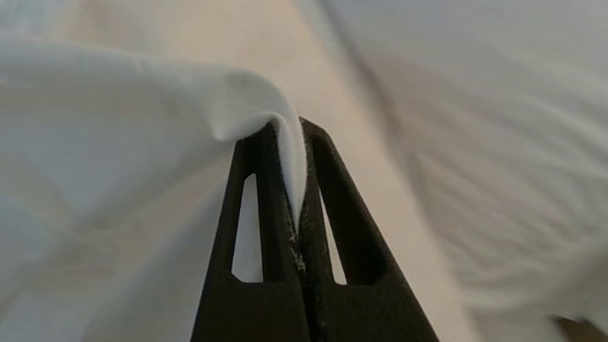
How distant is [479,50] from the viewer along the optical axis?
507 mm

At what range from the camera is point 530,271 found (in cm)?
47.5

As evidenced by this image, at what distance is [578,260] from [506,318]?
0.107m

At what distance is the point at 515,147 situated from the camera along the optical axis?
18.58 inches

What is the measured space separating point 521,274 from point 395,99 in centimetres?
20.9

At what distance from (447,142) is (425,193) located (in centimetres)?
5.4

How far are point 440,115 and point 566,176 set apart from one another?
0.399 ft

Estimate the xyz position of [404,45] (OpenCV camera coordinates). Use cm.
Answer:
(10.7, -13.6, 54.8)

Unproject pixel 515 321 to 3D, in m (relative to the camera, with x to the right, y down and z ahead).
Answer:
(0.236, 0.169, 0.593)

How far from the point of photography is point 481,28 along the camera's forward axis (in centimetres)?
51.4

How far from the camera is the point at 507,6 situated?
51.5 centimetres

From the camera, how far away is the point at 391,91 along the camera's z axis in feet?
1.811

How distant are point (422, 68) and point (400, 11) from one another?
0.077 m

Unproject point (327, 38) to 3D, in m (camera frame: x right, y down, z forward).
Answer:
(0.027, -0.160, 0.597)

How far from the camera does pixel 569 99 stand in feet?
1.543

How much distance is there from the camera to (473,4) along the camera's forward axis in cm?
52.5

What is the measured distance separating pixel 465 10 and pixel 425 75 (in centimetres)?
7.9

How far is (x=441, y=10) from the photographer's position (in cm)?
53.7
